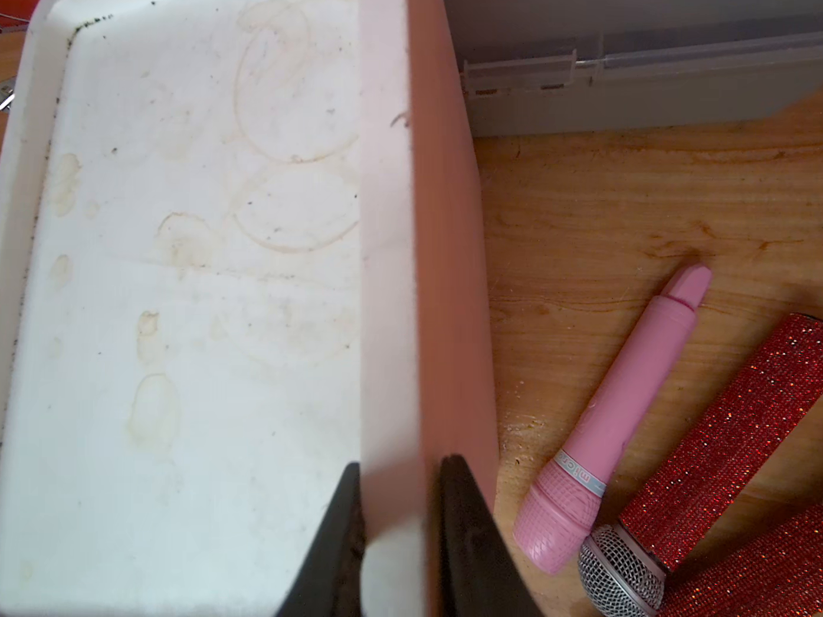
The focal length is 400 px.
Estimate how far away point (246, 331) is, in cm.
13.0
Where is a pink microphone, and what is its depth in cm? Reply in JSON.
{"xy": [615, 429], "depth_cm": 28.4}
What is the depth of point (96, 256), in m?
0.154
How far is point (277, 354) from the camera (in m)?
0.125
